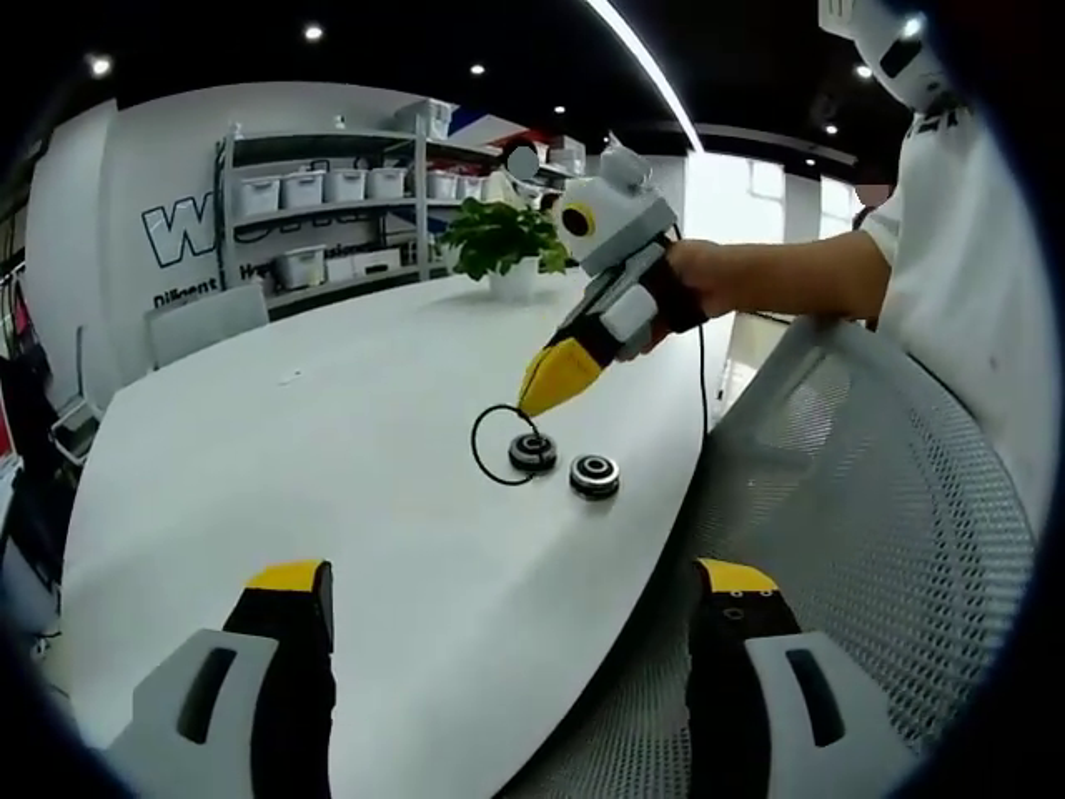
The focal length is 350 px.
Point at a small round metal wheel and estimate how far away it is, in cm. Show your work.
Pixel: (593, 473)
Opposite edges: (569, 476), (619, 476)
Apparent size = 619 − 569 = 50 px
Real size ≈ 4.1 cm
Distance = focal length × real size ÷ apparent size = 350 × 4.1 ÷ 50 = 28.7 cm
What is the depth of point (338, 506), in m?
0.26
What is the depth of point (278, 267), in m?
1.89
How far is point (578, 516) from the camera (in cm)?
26.2
